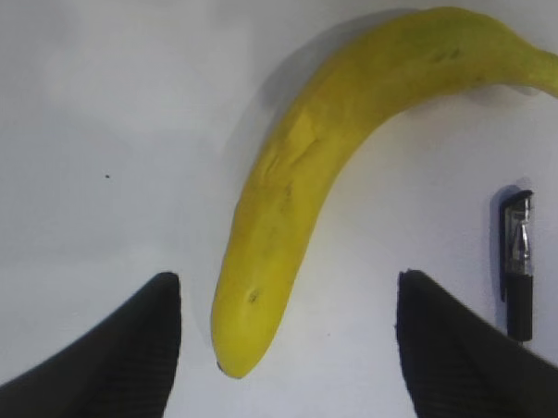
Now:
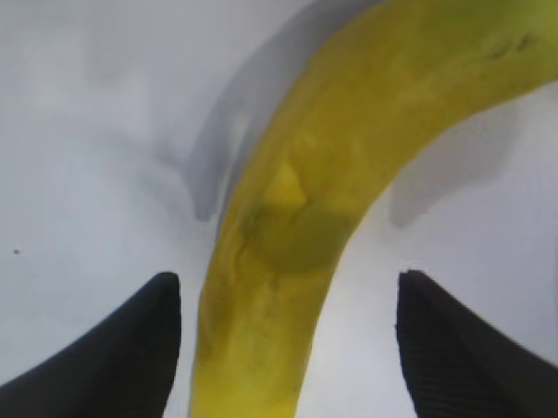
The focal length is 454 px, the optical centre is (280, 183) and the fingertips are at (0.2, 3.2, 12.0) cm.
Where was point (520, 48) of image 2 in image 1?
[452, 57]
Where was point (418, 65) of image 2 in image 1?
[390, 62]
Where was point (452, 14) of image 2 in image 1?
[413, 34]
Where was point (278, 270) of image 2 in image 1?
[291, 181]
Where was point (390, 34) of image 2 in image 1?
[376, 43]
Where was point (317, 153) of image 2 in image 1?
[324, 110]
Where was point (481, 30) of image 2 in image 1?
[429, 45]
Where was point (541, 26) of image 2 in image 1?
[466, 45]
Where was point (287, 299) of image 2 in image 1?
[295, 201]
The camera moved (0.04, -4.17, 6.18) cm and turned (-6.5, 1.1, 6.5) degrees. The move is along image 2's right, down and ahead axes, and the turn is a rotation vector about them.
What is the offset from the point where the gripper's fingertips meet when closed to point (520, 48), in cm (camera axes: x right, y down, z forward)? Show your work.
Same point in image 1: (452, 57)
Lens distortion: small
Corrected for the turn = (452, 57) rotated by (6.5, -1.1, -6.5) degrees = (430, -19)
Parallax in x = 430 - 520 = -90 px
Pixels from centre = 430 - 280 = 150 px
Depth = (focal length * move right - pixels from centre * move ahead) / parallax = (454 * 0.04 - 150 * 6.18) / (-90) = (18.16 - 927) / (-90) = -908.84 / (-90) = 10.1 cm
Right of the camera = (x - centre x) * depth / focal length = (520 - 280) * 10.1 / 454 = 5.3 cm
Down from the camera = (y - centre y) * depth / focal length = (48 - 183) * 10.1 / 454 = -3.0 cm
Offset = (right, down, depth) - fingertips = (5.3, -3.0, 10.1) - (0.2, 3.2, 12.0) = (5.1, -6.2, -1.9) cm
If I closed now, would that point be between the fingertips? no
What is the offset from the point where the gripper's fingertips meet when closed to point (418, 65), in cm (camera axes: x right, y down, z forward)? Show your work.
Same point in image 1: (390, 62)
Lens distortion: small
Corrected for the turn = (390, 62) rotated by (6.5, -1.1, -6.5) degrees = (367, -6)
Parallax in y = -6 - 65 = -71 px
Pixels from centre = -6 - 183 = -189 px
Depth = (focal length * move down - pixels from centre * move ahead) / parallax = (454 * (-4.17) - (-189) * 6.18) / (-71) = (-1893.18 - (-1168.02)) / (-71) = -725.16 / (-71) = 10.2 cm
Right of the camera = (x - centre x) * depth / focal length = (418 - 280) * 10.2 / 454 = 3.1 cm
Down from the camera = (y - centre y) * depth / focal length = (65 - 183) * 10.2 / 454 = -2.7 cm
Offset = (right, down, depth) - fingertips = (3.1, -2.7, 10.2) - (0.2, 3.2, 12.0) = (2.9, -5.9, -1.8) cm
If I closed now, would that point be between the fingertips? no
